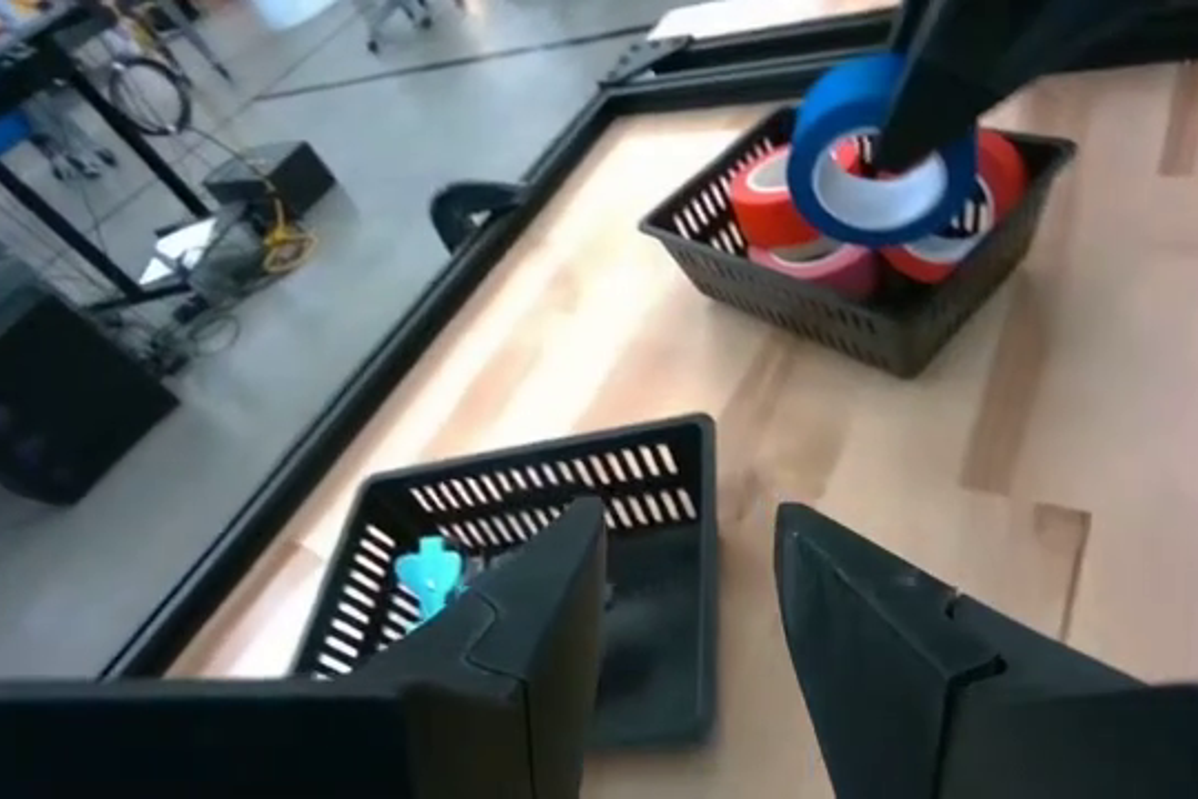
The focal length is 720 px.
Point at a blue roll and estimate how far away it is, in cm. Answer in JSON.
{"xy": [868, 211], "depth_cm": 25.4}
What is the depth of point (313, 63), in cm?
421.5
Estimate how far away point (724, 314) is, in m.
0.370
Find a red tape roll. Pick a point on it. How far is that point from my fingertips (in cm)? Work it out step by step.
Where the fingertips would meet: pixel (692, 533), depth ~ 11.0 cm
Red tape roll: pixel (926, 258), depth ~ 29.6 cm
Forward = object depth - fingertip depth = 29.6 - 11.0 = 18.6 cm
Right of the fingertips ~ 11.4 cm
Down from the fingertips ~ -8.1 cm
Total distance = sqrt(forward**2 + right**2 + down**2) = sqrt(18.6**2 + 11.4**2 + (-8.1)**2) = 23.3 cm
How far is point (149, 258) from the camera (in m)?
2.870
